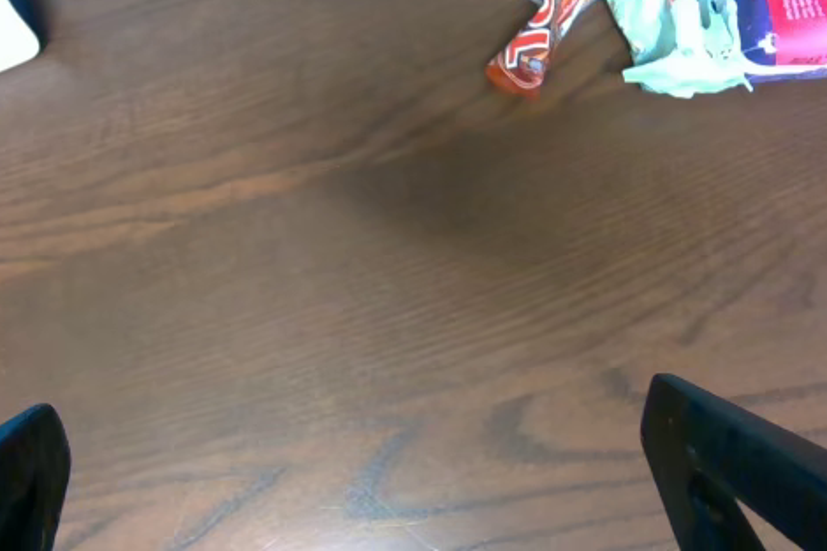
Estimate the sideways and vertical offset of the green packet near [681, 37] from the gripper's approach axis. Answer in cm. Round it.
22 centimeters right, then 3 centimeters up.

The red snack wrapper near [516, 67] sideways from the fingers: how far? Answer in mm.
122 millimeters right.

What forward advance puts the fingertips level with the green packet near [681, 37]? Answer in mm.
Approximately 315 millimeters.

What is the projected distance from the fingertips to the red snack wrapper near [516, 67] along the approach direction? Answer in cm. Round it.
Approximately 34 centimeters.

